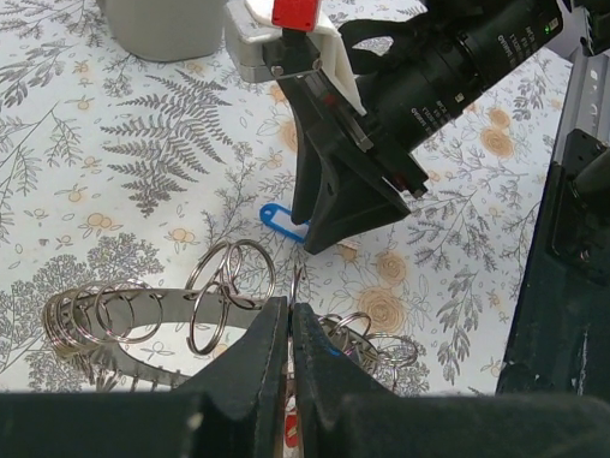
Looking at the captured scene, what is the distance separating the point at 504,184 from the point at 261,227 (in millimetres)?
265

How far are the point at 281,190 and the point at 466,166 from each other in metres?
0.203

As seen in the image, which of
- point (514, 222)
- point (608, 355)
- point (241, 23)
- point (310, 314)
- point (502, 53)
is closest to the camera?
point (310, 314)

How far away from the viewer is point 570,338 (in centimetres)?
40.8

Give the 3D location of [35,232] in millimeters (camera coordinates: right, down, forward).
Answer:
(-185, 2, 317)

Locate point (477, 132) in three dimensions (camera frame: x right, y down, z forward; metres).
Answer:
(0.184, -0.102, 0.511)

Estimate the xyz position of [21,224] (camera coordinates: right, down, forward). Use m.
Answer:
(-0.195, -0.003, 0.317)

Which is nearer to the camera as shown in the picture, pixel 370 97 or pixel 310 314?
pixel 310 314

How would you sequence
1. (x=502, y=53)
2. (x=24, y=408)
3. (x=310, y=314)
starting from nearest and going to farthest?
(x=24, y=408) < (x=310, y=314) < (x=502, y=53)

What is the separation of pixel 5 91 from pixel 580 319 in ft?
1.712

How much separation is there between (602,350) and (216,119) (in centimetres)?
39.3

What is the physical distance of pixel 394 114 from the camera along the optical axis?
270mm

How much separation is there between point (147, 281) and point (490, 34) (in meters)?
0.258

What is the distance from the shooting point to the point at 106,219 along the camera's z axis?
0.337 metres

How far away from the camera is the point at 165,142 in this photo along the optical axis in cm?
38.6

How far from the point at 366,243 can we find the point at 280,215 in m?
0.076

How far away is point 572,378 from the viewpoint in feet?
1.272

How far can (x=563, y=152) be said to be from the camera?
538 millimetres

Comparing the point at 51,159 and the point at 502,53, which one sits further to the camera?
the point at 51,159

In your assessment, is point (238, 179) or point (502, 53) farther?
point (238, 179)

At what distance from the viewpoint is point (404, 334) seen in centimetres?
36.1

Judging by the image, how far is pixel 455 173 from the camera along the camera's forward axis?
1.538ft

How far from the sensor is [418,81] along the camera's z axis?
264 millimetres
